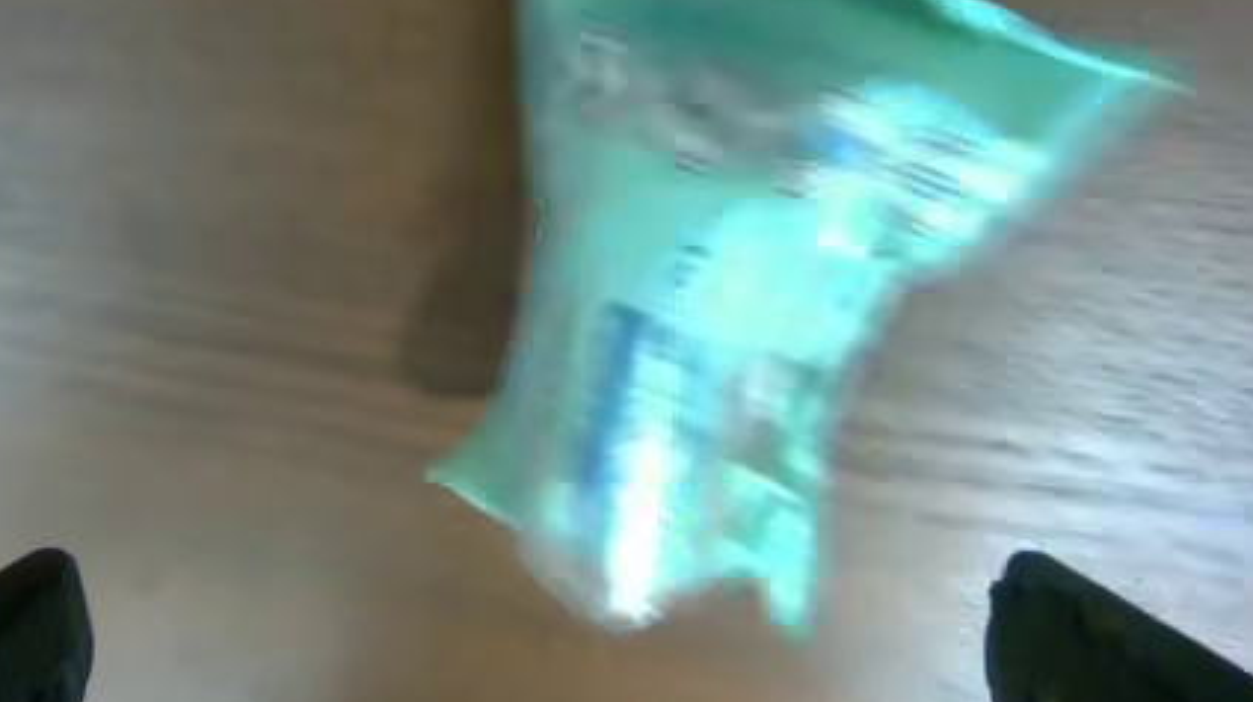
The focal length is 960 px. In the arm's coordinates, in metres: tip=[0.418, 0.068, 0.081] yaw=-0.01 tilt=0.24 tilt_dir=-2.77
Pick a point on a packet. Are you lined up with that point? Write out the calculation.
Packet: pixel (774, 365)
Spot straight below the gripper: (593, 363)
Error right in the picture ≈ 0.024 m
Error up in the picture ≈ 0.000 m
Picture right, in the arm's axes = (cos(yaw), sin(yaw)) = (cos(-0.01), sin(-0.01)) = (1.000, -0.010)
Picture up, in the arm's axes = (-sin(yaw), cos(yaw)) = (0.010, 1.000)
Move = error right × picture right + error up × picture up = 0.024 × (1.000, -0.010) + 0.000 × (0.010, 1.000) = (0.024, 0.000) m
Goal = tip + move = (0.418, 0.068) + (0.024, 0.000) = (0.442, 0.068) m
Length of the move = √(0.024² + 0.000²) = 0.024 m
Lined up (within 0.02 m)? 0.024 ≥ 0.02, so no
